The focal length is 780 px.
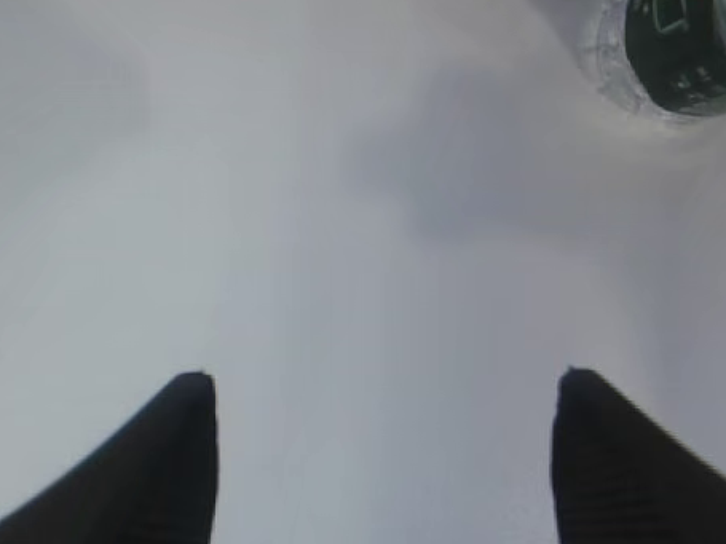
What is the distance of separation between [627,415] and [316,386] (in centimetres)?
18.6

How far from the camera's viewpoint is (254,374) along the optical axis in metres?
0.277

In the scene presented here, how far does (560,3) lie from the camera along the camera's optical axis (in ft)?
0.948

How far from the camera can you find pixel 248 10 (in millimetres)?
271

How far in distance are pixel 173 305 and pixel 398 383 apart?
84mm

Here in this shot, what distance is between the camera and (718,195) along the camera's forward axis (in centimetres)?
30.3

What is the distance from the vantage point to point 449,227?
0.286m

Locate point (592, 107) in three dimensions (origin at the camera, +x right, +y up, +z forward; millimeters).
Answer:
(87, 62, 293)

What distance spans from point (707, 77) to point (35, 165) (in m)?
0.217

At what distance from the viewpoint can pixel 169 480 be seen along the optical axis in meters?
0.097

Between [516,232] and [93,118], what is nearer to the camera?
[93,118]

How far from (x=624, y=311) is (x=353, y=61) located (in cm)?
13.8

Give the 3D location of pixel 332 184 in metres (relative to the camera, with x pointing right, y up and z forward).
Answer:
(-0.011, 0.031, 0.278)

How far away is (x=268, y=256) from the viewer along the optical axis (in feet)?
0.905

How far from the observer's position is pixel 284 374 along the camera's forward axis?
0.915 ft

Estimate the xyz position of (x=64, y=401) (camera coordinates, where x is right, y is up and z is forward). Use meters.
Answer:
(-0.099, -0.043, 0.268)

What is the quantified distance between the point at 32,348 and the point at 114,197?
56 mm

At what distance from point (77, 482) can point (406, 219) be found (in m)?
0.205

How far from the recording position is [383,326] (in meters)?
0.284
